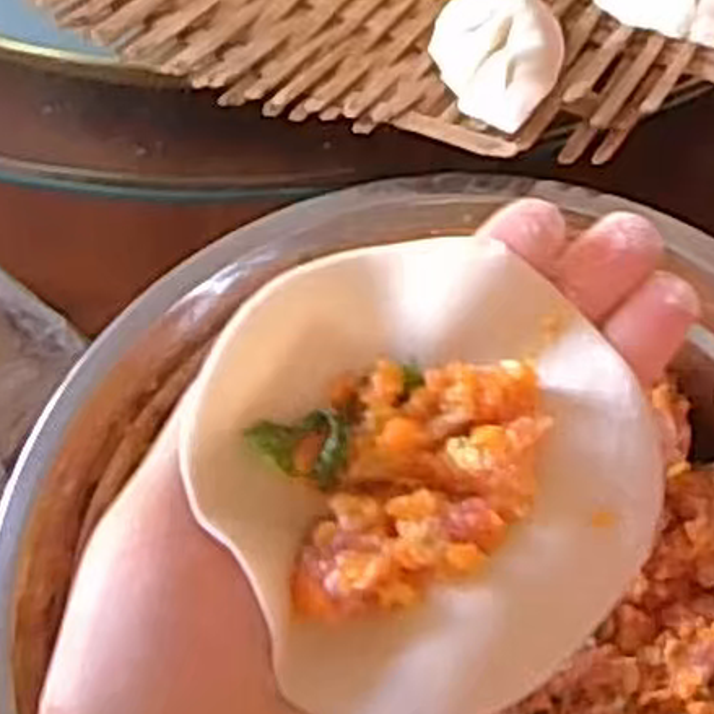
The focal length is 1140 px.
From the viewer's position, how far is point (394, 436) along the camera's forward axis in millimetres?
198

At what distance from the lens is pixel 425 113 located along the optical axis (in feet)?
1.137

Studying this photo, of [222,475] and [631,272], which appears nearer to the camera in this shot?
[222,475]

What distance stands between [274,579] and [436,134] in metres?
0.180

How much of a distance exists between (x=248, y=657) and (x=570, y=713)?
0.159 m

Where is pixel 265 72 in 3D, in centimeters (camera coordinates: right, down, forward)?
(-2.8, -8.7, 35.6)

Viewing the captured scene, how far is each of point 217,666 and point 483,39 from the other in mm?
225

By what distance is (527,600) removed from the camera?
19.2 centimetres

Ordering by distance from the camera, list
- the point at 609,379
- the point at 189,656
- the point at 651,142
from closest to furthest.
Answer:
the point at 189,656, the point at 609,379, the point at 651,142

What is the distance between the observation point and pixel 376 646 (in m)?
0.191

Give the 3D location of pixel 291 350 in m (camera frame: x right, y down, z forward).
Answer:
(-0.012, -0.001, 0.206)

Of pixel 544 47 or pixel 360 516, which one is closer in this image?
pixel 360 516

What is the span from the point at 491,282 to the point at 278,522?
0.193 feet

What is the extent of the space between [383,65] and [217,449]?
195 mm

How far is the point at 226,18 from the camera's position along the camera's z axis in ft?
1.229

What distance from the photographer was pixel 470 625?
190 mm

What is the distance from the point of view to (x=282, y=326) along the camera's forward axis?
0.677 feet

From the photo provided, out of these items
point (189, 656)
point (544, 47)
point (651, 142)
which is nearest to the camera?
point (189, 656)

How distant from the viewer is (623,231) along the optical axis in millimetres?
217

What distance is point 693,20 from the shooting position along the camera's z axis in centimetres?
35.7

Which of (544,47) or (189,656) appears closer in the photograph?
(189,656)

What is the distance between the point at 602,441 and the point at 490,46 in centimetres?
17.8

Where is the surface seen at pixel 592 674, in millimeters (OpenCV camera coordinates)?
(66, 89, 316)
